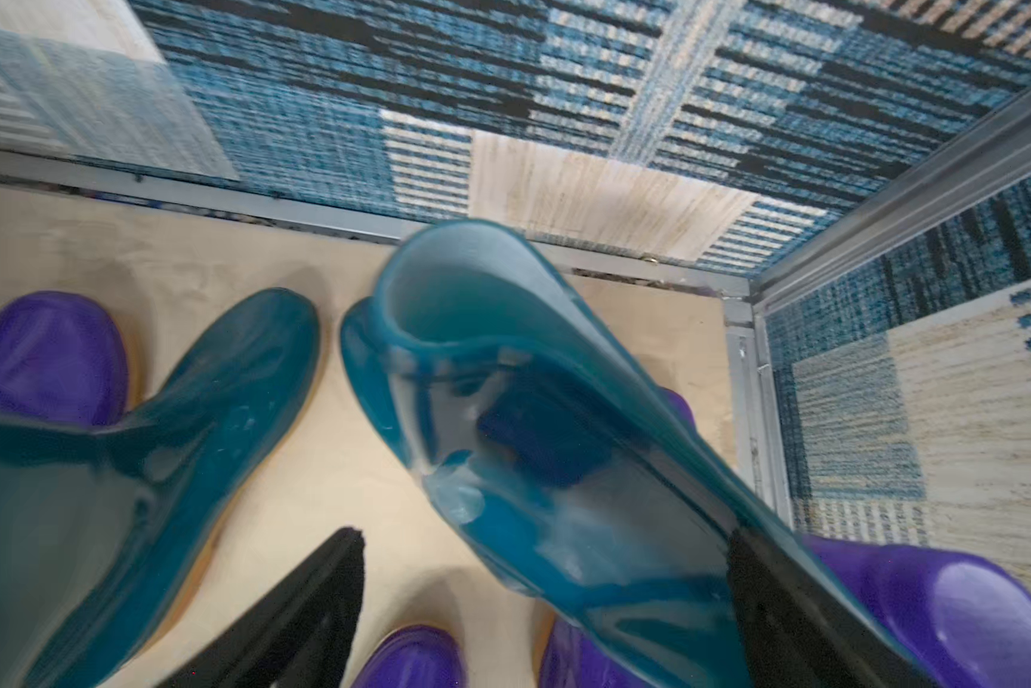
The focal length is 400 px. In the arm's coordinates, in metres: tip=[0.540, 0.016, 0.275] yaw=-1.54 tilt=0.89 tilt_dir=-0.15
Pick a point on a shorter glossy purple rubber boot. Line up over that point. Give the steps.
Shorter glossy purple rubber boot: pixel (417, 659)
Spot straight below the gripper: (481, 522)
Offset right in the picture: about -0.037 m
Offset up in the picture: about -0.073 m
Picture right, in the arm's axes = (cos(yaw), sin(yaw)) = (cos(-1.54), sin(-1.54)) = (0.031, -1.000)
Picture up, in the arm's axes = (-sin(yaw), cos(yaw)) = (1.000, 0.031)
Move = offset right * picture right + offset up * picture up = -0.037 * (0.031, -1.000) + (-0.073) * (1.000, 0.031) = (-0.074, 0.035) m
Goal = tip + move = (0.540, 0.016) + (-0.074, 0.035) = (0.466, 0.051) m
Distance to move = sqrt((-0.074)^2 + 0.035^2) = 0.082 m
Already lined up (within 0.02 m)? 0.082 >= 0.02, so no
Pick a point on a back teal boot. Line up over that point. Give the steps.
Back teal boot: pixel (102, 502)
Spot straight below the gripper: (481, 522)
Offset right in the picture: about -0.193 m
Offset up in the picture: about 0.010 m
Picture right, in the arm's axes = (cos(yaw), sin(yaw)) = (cos(-1.54), sin(-1.54)) = (0.031, -1.000)
Picture up, in the arm's axes = (-sin(yaw), cos(yaw)) = (1.000, 0.031)
Move = offset right * picture right + offset up * picture up = -0.193 * (0.031, -1.000) + 0.010 * (1.000, 0.031) = (0.004, 0.193) m
Goal = tip + move = (0.540, 0.016) + (0.004, 0.193) = (0.544, 0.209) m
Distance to move = sqrt(0.004^2 + 0.193^2) = 0.193 m
Already lined up (within 0.02 m)? 0.193 >= 0.02, so no
